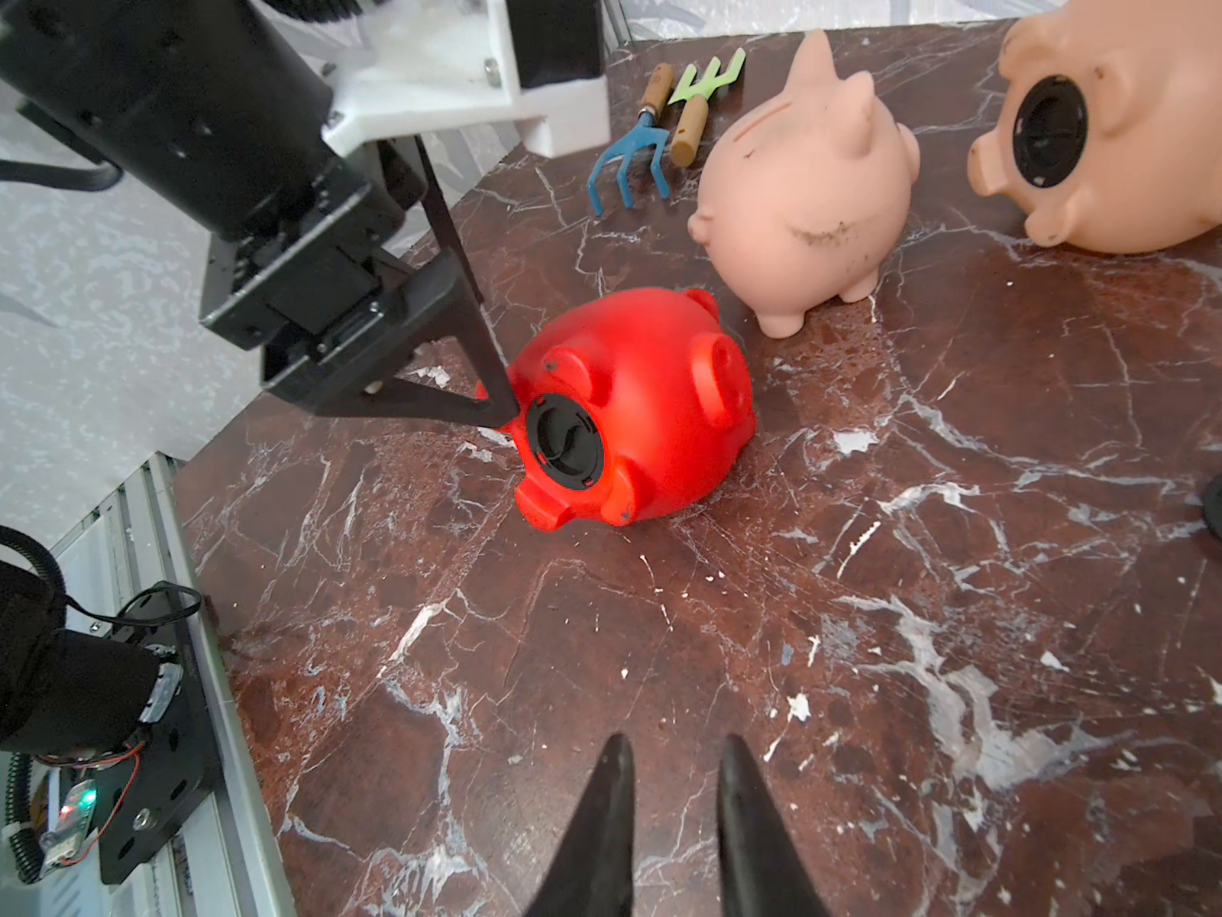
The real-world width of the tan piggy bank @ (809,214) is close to 10.5 cm.
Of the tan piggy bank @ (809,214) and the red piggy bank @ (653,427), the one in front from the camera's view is the red piggy bank.
